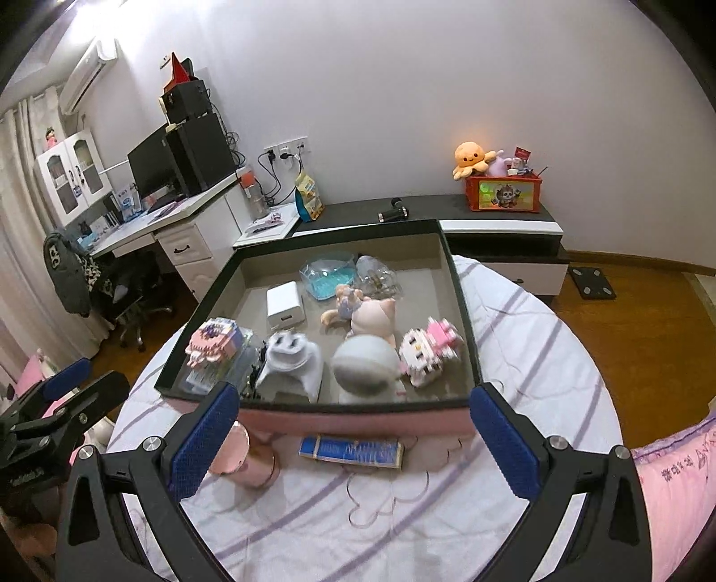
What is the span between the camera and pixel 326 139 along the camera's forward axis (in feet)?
3.78

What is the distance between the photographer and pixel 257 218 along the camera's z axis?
136.5 centimetres

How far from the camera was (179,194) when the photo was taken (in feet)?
3.96

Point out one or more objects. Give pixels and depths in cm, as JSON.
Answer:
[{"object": "box", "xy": [466, 331], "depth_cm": 19.8}]

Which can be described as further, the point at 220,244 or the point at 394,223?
the point at 220,244

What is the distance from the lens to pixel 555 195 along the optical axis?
1.05 meters

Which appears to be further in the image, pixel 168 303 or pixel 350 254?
pixel 168 303

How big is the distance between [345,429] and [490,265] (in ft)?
3.40

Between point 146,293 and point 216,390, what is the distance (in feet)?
6.43

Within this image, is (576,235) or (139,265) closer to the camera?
(576,235)

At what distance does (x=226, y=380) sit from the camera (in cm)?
22.9

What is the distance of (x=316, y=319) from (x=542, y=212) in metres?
1.16

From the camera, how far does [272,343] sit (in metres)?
0.21

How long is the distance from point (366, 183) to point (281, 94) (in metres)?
0.64

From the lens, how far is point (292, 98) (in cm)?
101.7

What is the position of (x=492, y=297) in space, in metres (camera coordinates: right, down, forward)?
(0.149, -0.010, 0.270)

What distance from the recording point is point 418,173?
119.0cm

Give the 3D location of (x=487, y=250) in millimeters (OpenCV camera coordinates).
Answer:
(544, -229, 1000)
